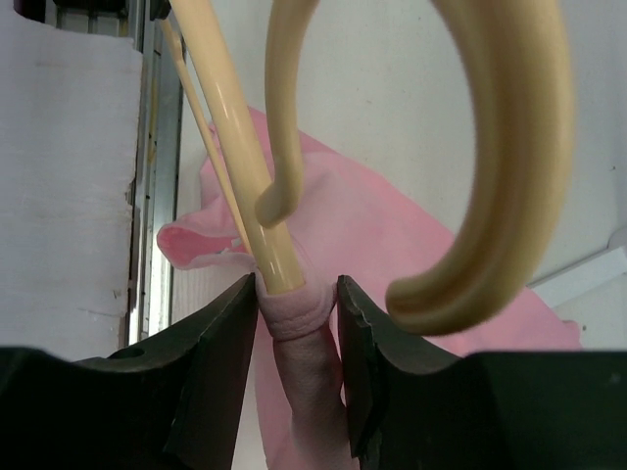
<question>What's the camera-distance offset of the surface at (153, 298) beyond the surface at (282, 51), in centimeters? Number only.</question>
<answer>29.6</answer>
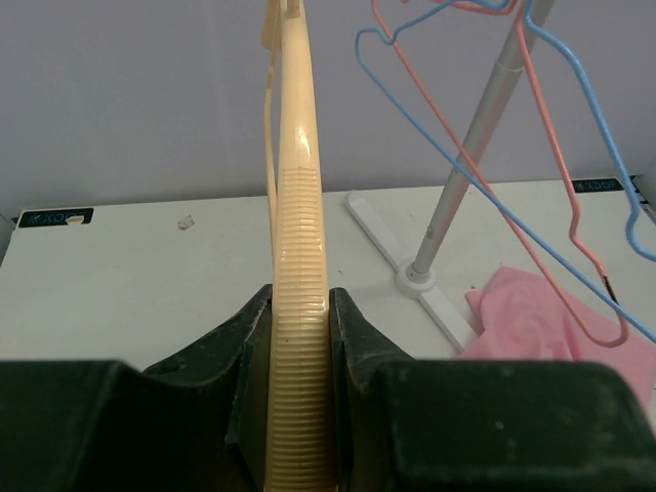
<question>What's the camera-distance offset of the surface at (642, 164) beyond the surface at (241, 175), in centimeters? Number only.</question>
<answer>11.2</answer>
